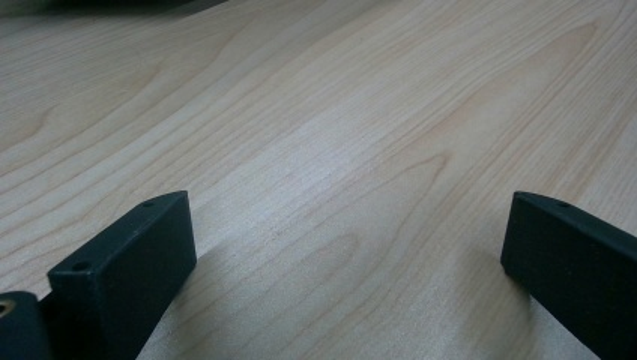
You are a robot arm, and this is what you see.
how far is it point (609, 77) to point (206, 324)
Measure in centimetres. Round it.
16

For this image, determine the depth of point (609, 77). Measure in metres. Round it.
0.12

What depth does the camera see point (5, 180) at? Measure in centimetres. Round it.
9

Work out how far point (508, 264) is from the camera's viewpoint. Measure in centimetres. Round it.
7

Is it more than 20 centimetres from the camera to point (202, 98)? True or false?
false

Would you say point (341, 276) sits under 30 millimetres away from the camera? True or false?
false

